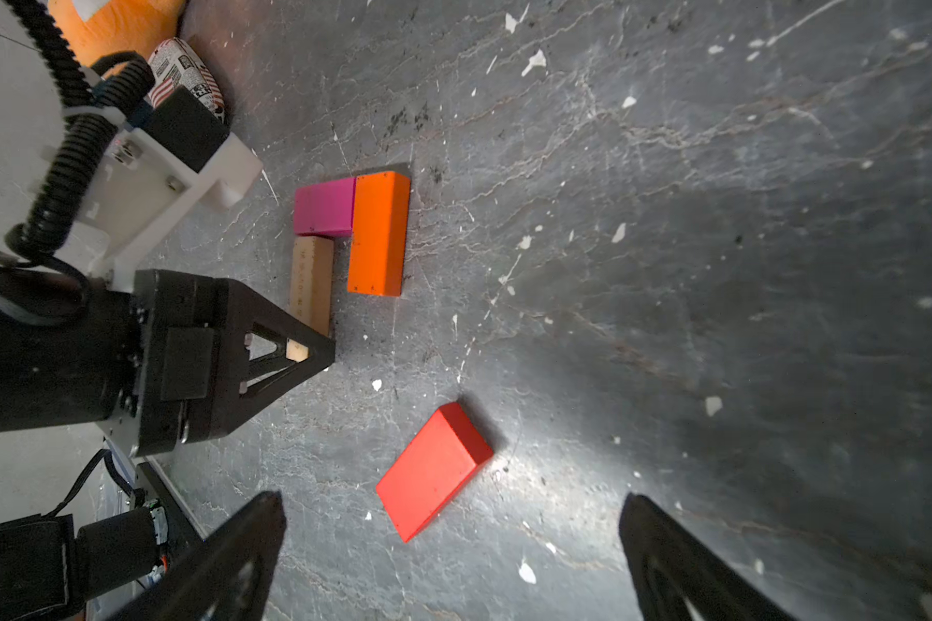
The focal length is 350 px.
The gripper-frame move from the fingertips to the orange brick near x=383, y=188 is 4.0 cm to the left, 6.0 cm up and 12.5 cm forward.
